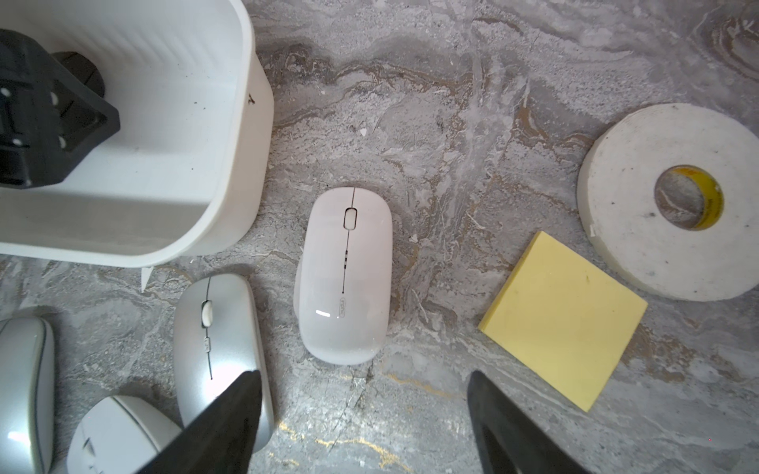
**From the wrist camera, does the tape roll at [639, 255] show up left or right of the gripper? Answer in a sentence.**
The side of the gripper that the tape roll at [639, 255] is on is the right.

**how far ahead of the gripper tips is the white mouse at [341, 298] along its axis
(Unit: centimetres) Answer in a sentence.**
The white mouse at [341, 298] lies ahead of the gripper tips, along the gripper axis, by 6.5 centimetres.

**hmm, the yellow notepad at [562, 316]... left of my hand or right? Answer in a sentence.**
To reach the yellow notepad at [562, 316], the hand has to go right.

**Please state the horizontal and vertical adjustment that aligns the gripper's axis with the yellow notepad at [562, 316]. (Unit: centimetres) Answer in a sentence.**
The in-plane displacement from the gripper axis to the yellow notepad at [562, 316] amounts to 12.6 centimetres to the right and 3.3 centimetres down.

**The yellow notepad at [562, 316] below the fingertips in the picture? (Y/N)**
N.

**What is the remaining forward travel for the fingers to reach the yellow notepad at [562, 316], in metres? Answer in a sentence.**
Counting only the direction the gripper points, the yellow notepad at [562, 316] is ahead of the jaw tips by 0.069 metres.

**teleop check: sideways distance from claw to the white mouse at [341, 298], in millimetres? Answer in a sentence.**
The sideways correction needed to align the end effector with the white mouse at [341, 298] is 16 millimetres to the left.

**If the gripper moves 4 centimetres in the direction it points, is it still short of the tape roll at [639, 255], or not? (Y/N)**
Y

